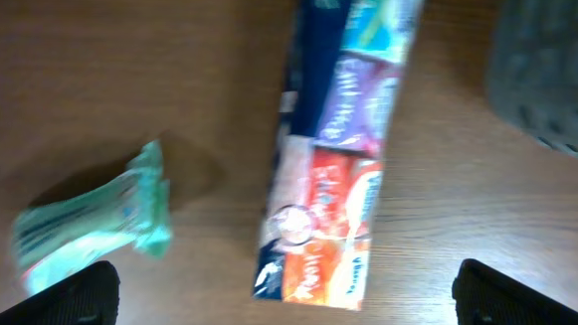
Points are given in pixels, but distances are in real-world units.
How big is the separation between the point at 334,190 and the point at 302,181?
0.065 feet

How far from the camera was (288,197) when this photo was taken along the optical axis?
19.4 cm

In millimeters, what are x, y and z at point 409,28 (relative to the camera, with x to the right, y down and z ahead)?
(68, -76, 180)

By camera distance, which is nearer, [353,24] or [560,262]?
[353,24]

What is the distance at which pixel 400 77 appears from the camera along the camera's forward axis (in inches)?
9.56

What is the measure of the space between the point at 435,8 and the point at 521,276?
240mm

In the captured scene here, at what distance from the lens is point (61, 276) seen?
212 millimetres

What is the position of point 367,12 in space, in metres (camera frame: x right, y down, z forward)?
(0.042, -0.080, 0.170)

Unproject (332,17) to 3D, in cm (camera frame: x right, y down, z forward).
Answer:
(2.4, -7.8, 17.4)

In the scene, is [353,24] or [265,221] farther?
[265,221]

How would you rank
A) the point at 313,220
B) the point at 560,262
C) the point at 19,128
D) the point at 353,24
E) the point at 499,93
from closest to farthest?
the point at 353,24 < the point at 313,220 < the point at 499,93 < the point at 19,128 < the point at 560,262

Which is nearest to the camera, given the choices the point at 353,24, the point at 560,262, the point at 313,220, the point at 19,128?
the point at 353,24

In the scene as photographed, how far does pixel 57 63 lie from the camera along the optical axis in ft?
0.770

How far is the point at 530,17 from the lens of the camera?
189mm

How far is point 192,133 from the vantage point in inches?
9.68

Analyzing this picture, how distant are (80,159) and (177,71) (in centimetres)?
10.0

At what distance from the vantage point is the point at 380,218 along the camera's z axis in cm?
26.2

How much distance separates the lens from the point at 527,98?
18.6 centimetres

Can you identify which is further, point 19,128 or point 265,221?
point 19,128

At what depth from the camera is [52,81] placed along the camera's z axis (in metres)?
0.237

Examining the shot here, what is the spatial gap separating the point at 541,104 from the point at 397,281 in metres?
0.173

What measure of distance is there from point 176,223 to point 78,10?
168 mm

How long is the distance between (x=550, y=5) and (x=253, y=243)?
24.8 cm
